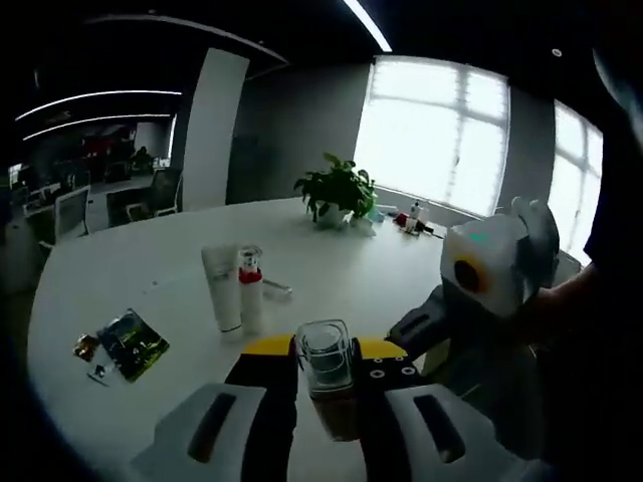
How far does the camera sit from the spot at pixel 232,193? In m, please.
3.61 metres

Assess if the spot at pixel 396,145 is at a larger distance from the camera than the spot at pixel 458,363. Answer yes or no.
yes

How far from the camera would you say the spot at pixel 397,189 is? In m, please.
2.32 metres

Does the spot at pixel 421,197 lie farther from the camera than the spot at pixel 230,163? Answer yes or no.
no

What's the range from the camera to the spot at pixel 180,306? In m, please.
0.36 metres

